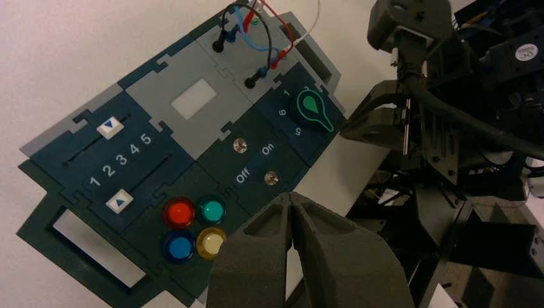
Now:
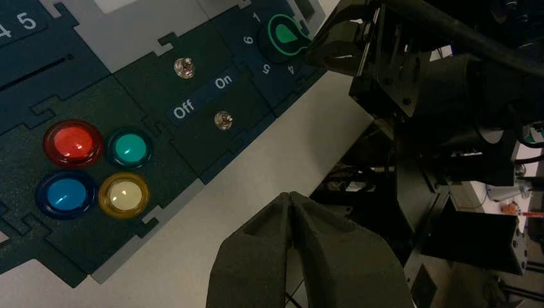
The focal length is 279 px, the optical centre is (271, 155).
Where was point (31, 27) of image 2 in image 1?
[148, 142]
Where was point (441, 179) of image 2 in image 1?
[460, 195]
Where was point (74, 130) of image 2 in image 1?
[179, 204]
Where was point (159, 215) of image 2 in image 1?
hidden
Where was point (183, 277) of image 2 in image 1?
hidden
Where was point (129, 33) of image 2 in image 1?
[202, 129]
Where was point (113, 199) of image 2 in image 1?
[205, 247]
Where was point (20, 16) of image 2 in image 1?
[142, 136]
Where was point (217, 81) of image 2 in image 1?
[263, 149]
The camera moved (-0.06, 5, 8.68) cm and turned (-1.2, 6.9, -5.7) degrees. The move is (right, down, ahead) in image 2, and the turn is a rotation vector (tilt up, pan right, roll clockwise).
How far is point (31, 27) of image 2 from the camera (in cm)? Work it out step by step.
Match in image 1: (148, 142)
Lens distortion: small
Corrected for the turn = (148, 142) rotated by (1.2, -6.9, 5.7) degrees = (108, 120)
Disparity in y = 120 - 27 = 93 px
Pixels from centre = 120 - 155 = -35 px
Depth = (focal length * move down - pixels from centre * move ahead) / disparity = (279 * 5 - (-35) * 8.68) / 93 = (1395 - (-303.8)) / 93 = 1698.8 / 93 = 18.3 cm
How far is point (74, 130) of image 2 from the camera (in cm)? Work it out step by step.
Match in image 1: (179, 204)
Lens distortion: small
Corrected for the turn = (179, 204) rotated by (1.2, -6.9, 5.7) degrees = (136, 189)
Disparity in x = 136 - 74 = 62 px
Pixels from centre = 136 - 271 = -135 px
Depth = (focal length * move right - pixels from centre * move ahead) / disparity = (279 * (-0.06) - (-135) * 8.68) / 62 = (-16.74 - (-1171.8)) / 62 = 1155.06 / 62 = 18.6 cm
